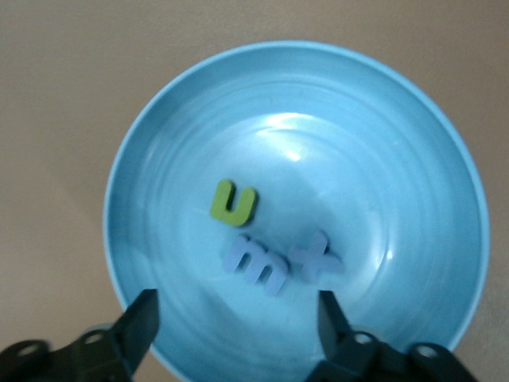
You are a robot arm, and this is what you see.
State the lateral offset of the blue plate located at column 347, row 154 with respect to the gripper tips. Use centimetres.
right: 5.9
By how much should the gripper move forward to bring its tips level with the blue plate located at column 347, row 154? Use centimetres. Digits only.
1.1
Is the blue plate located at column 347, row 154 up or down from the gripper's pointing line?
up
